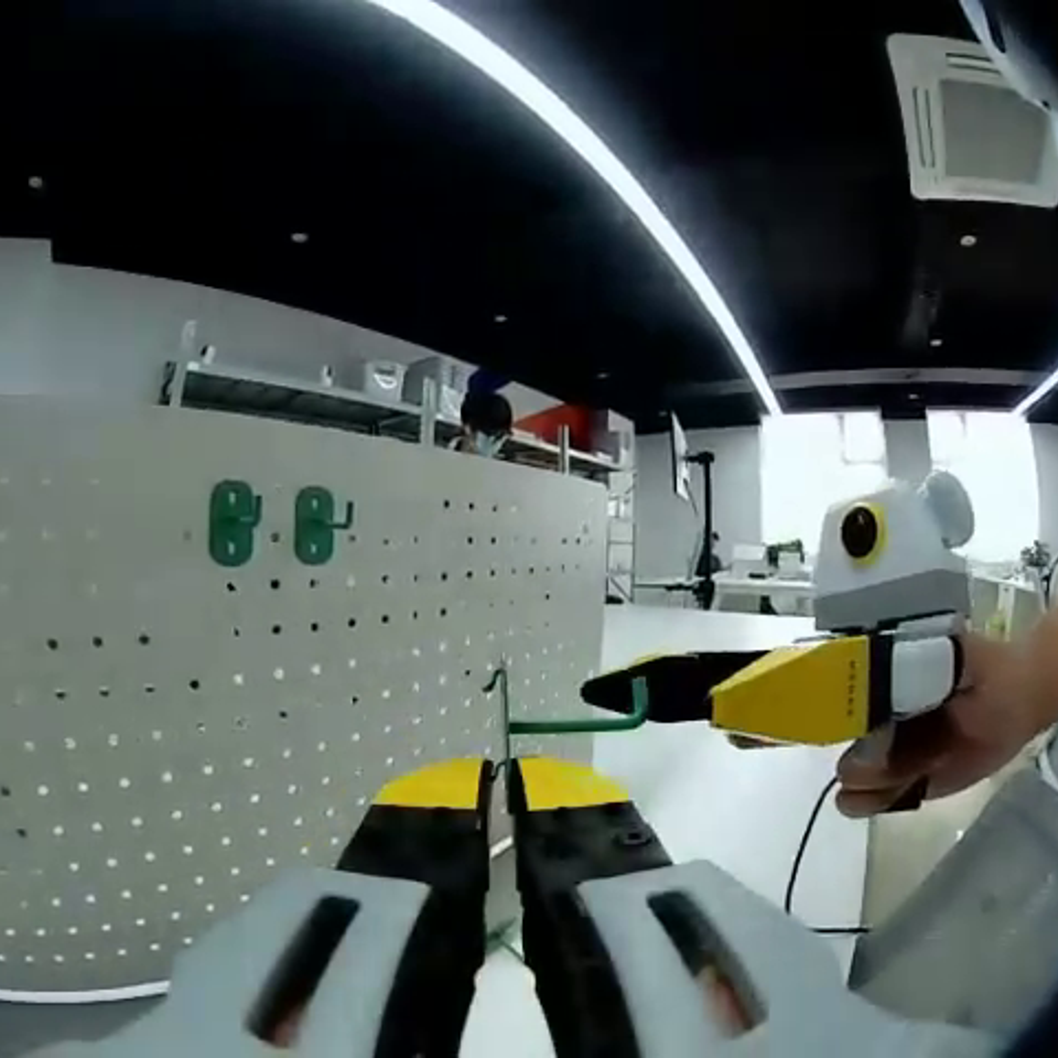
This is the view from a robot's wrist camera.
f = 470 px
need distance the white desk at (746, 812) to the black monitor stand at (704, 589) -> A straight line from the white desk at (746, 812) to the black monitor stand at (704, 589) would be 1.880 m long.
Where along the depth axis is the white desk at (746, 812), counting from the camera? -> From the lens, the white desk at (746, 812) is about 0.412 m away.
